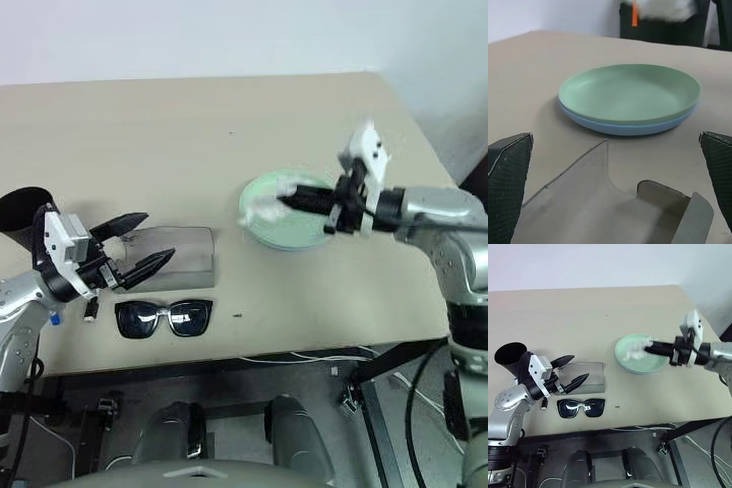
[request] Which lies at a shorter distance from the camera: the light blue plate near <627, 128> or the point at <696, 217>?
A) the light blue plate near <627, 128>
B) the point at <696, 217>
[reply] B
[request] Which lies at a shorter distance from the camera: the point at <517, 209> or the point at <609, 206>?
A) the point at <609, 206>
B) the point at <517, 209>
[reply] B
[request] Which lies at a shorter distance from the camera: the point at <723, 185> or the point at <628, 74>?
A) the point at <723, 185>
B) the point at <628, 74>
[reply] A
[request] Using depth, how far is the light blue plate near <627, 128> from the point at <613, 198>?
A) 0.9 inches
B) 1.7 inches
C) 3.3 inches
[reply] C
[request] What's the as-the-crow-flies distance from the point at <723, 185> to the point at <582, 205>?
A) 5.6 inches
B) 3.7 inches
C) 2.4 inches
D) 1.6 inches
[reply] A
